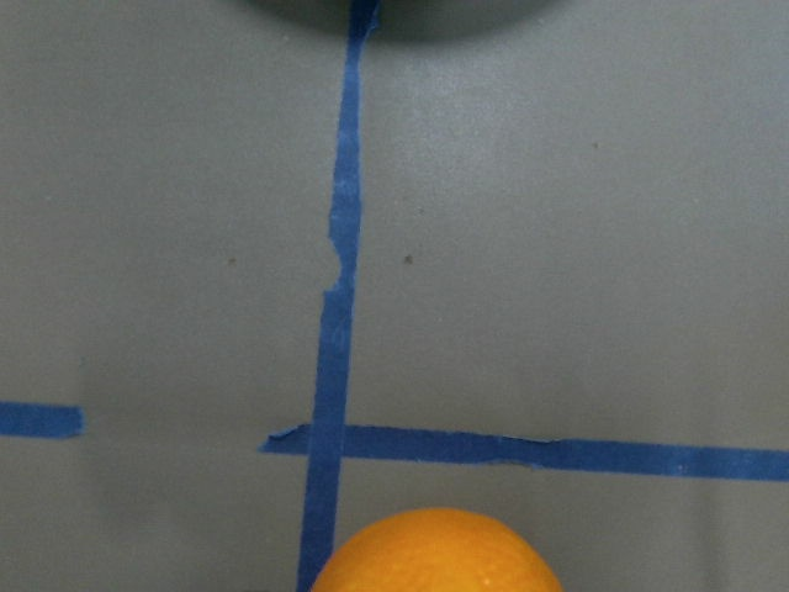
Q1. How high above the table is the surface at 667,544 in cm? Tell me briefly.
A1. Its height is 0.0cm.

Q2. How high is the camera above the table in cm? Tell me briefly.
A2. It's 17.8cm up.

